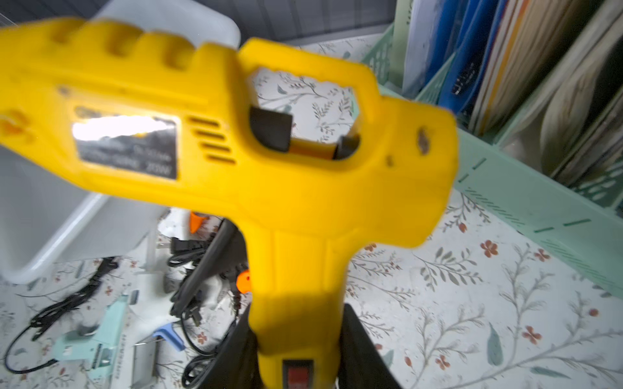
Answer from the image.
Measure pixel (54, 254) to the yellow hot melt glue gun @ (269, 169), straight line.
[A] 34 cm
[B] 15 cm
[A] 34 cm
From where the camera stands, is pixel (91, 209) or the yellow hot melt glue gun @ (269, 169) closer?
[A] pixel (91, 209)
[B] the yellow hot melt glue gun @ (269, 169)
[B] the yellow hot melt glue gun @ (269, 169)
Any idea how far pixel (91, 209) is from pixel (58, 73)?
[A] 67 cm
[B] 29 cm
[C] 44 cm
[B] 29 cm
What's the distance between pixel (477, 357) and pixel (484, 281)?
[A] 5 cm
[B] 7 cm
[B] 7 cm
Looking at this photo, what's the depth of pixel (543, 194)?
[A] 18 cm
[B] 35 cm
[A] 18 cm
What's the z-distance of pixel (58, 73) from the camera?
[A] 5 cm
[B] 10 cm
[A] 5 cm
Depth of pixel (484, 281) from the viewer?
[A] 39 cm
[B] 63 cm
[C] 24 cm
[D] 15 cm
[C] 24 cm
